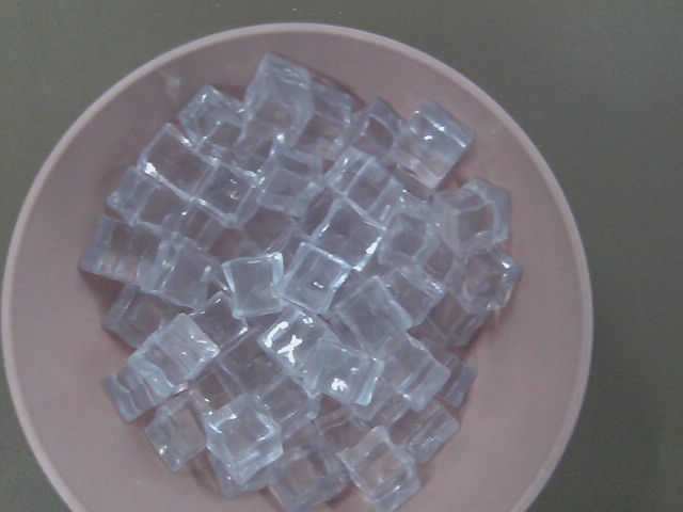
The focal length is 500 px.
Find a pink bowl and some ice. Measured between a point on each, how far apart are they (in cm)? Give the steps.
Pink bowl: pixel (529, 354), depth ≈ 19.5 cm
Ice: pixel (254, 276), depth ≈ 20.4 cm
Gap across the image ≈ 11.4 cm
Depth gap = 20.4 - 19.5 = 0.9 cm
Straight-line distance = √(gap across the image² + depth gap²) = √(11.4² + 0.9²) = 11.4 cm
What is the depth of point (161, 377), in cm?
20.2
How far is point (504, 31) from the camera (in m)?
0.272
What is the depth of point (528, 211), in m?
0.187
